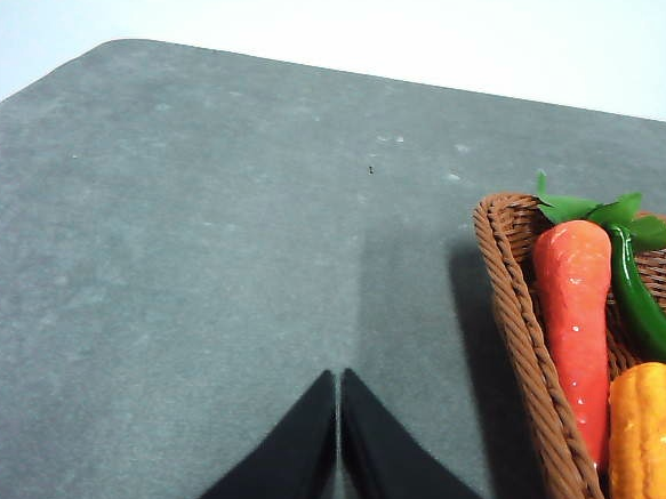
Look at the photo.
[INFO] the surface at 141,99 depth (cm): 53.8
[INFO] the surface at 394,49 distance to camera (cm): 68.8
[INFO] closer to camera (the surface at 355,416 vs the surface at 131,201): surface at 355,416
